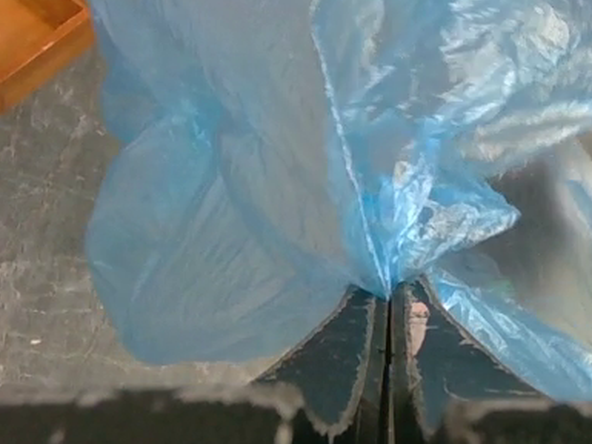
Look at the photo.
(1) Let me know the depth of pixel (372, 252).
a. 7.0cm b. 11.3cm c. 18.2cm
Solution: b.
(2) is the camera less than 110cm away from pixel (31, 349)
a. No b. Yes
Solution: b.
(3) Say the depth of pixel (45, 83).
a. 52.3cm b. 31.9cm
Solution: a.
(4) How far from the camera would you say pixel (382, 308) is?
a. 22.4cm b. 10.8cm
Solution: b.
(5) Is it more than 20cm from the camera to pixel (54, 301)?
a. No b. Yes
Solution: b.
